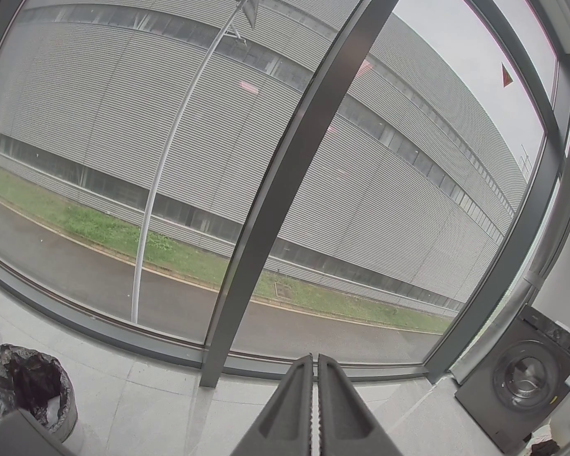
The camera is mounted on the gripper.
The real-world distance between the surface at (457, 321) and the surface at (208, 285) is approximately 155.8 cm.
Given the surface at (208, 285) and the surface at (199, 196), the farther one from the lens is the surface at (208, 285).
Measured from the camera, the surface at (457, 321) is 110.5 cm away.
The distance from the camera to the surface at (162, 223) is 62.1 cm.
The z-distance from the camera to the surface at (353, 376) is 93.1 cm.
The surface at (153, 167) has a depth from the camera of 56.4 cm.
